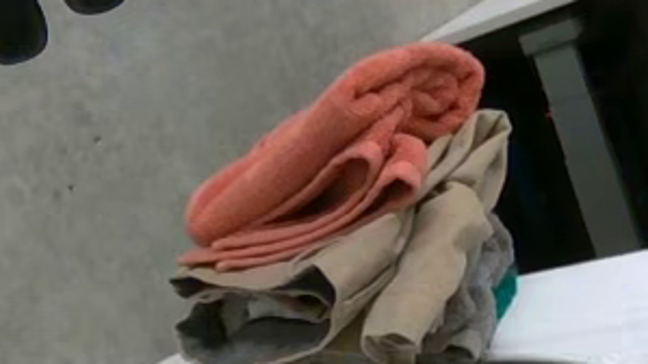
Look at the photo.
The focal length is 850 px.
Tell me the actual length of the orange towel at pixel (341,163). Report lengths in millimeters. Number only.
231
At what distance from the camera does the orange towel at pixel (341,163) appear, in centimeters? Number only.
53.8
